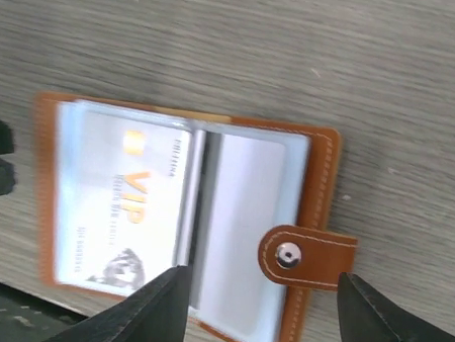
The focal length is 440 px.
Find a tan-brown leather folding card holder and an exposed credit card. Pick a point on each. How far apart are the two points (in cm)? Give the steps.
Tan-brown leather folding card holder: pixel (174, 186), depth ≈ 21.2 cm
Exposed credit card: pixel (123, 150), depth ≈ 21.7 cm
Offset in the image plane ≈ 3.2 cm
Depth offset = 21.7 - 21.2 = 0.5 cm
Distance = sqrt(offset in the image plane^2 + depth offset^2) = sqrt(3.2^2 + 0.5^2) = 3.2 cm
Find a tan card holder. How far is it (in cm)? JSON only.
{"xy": [332, 254], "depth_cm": 16.9}
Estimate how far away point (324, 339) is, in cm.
22.0
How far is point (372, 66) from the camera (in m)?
0.195
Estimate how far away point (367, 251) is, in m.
0.208
